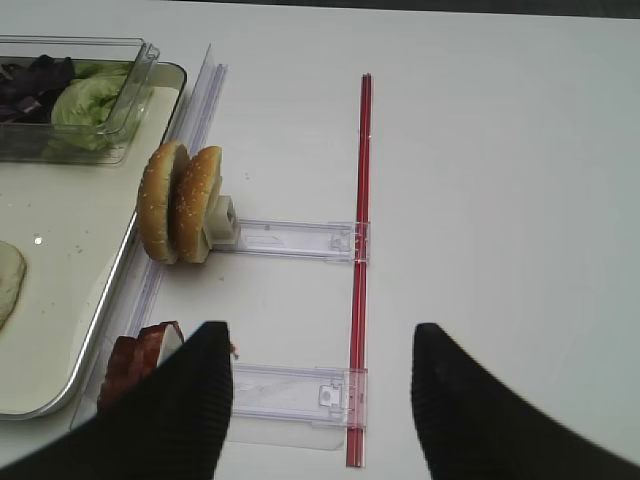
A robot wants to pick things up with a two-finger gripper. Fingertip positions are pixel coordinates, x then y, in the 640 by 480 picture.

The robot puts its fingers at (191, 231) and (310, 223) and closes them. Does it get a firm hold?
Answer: No

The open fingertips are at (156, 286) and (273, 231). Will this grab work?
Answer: No

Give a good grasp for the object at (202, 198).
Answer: [[132, 187], [240, 206]]

